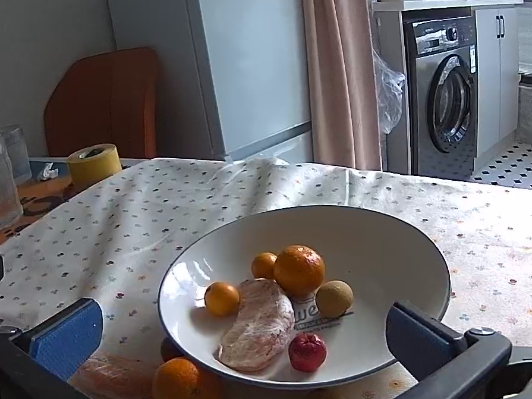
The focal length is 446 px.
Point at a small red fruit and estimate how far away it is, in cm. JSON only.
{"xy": [308, 352], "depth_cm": 25.4}
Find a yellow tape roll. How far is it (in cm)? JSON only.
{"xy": [94, 165], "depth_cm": 61.4}
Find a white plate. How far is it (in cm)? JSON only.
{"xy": [395, 245], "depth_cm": 33.3}
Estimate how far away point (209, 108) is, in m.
1.10
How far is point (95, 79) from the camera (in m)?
1.25
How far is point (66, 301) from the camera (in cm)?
36.7
